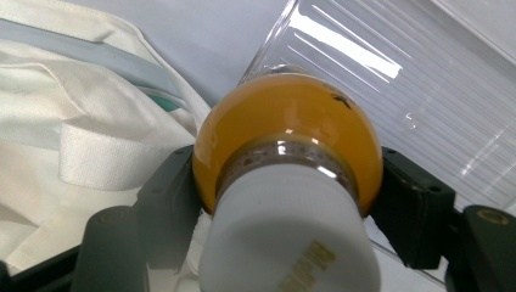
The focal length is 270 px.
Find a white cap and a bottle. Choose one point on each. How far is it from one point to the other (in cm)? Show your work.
White cap: at (289, 245), depth ~ 5.3 cm
Bottle: at (287, 153), depth ~ 6.9 cm
Gap across the image ~ 1.8 cm
Depth gap = 6.9 - 5.3 = 1.6 cm
Straight-line distance = sqrt(gap across the image**2 + depth gap**2) = sqrt(1.8**2 + 1.6**2) = 2.4 cm
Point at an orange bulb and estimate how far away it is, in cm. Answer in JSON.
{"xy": [285, 106], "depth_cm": 7.5}
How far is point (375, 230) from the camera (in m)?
0.249
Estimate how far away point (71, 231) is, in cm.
25.1
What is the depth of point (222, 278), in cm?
5.5
